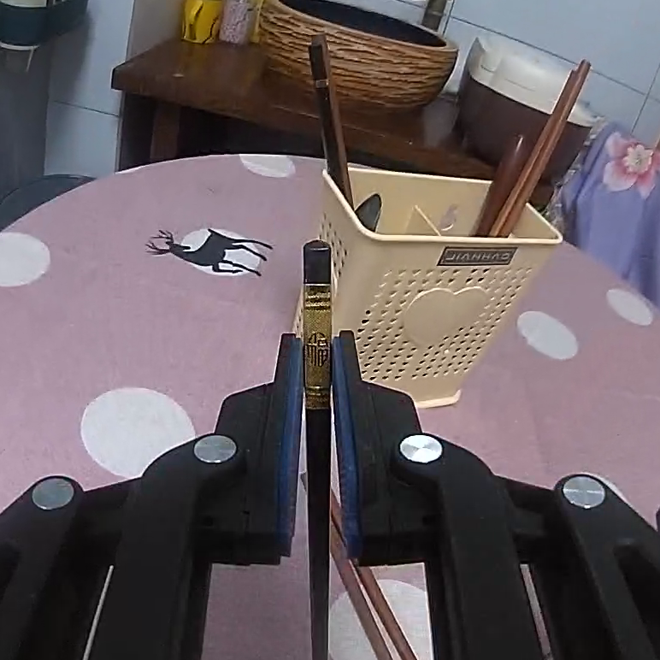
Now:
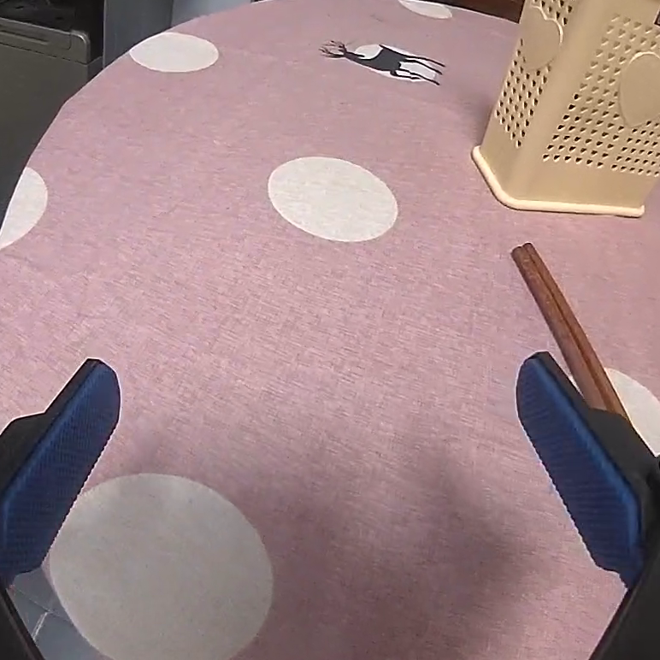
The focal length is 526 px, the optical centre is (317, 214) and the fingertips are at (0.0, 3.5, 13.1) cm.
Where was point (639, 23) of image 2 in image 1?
[418, 270]
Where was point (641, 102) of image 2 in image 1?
[432, 328]
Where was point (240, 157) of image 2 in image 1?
[57, 391]
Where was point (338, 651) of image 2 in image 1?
out of view
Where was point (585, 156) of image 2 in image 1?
[379, 374]
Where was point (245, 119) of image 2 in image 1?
[65, 344]
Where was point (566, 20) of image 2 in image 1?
[340, 273]
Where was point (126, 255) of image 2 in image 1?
out of view
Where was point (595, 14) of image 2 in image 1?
[365, 272]
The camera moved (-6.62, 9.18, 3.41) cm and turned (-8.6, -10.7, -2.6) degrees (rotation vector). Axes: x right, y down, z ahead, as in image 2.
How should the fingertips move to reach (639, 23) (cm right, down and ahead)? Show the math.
Match in image 1: (418, 270)
Lens distortion: too large to triangulate
Estimated depth: about 22.3 cm
Right of the camera: about 16.8 cm
Down from the camera: about -10.0 cm
Offset = (right, down, depth) - fingertips = (16.8, -10.0, 22.3) - (0.0, 3.5, 13.1) = (16.8, -13.5, 9.2) cm
Would closing now pinch that exact spot? no
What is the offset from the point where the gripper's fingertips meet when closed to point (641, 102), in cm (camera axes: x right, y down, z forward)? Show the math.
Match in image 1: (432, 328)
Lens distortion: too large to triangulate
Estimated depth: about 25.8 cm
Right of the camera: about 18.8 cm
Down from the camera: about -6.5 cm
Offset = (right, down, depth) - fingertips = (18.8, -6.5, 25.8) - (0.0, 3.5, 13.1) = (18.8, -10.0, 12.7) cm
Would closing now pinch that exact spot? no
